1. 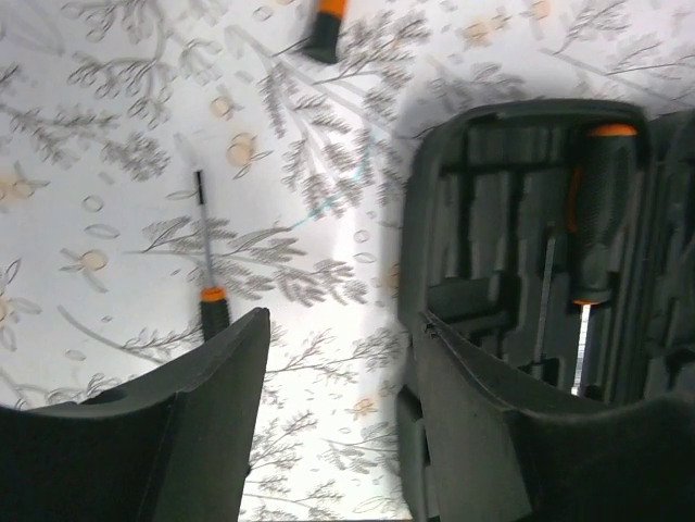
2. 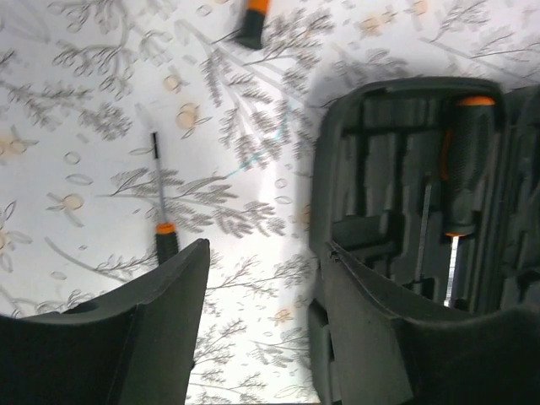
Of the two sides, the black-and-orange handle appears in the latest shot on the left.
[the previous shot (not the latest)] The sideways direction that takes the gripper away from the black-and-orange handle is right.
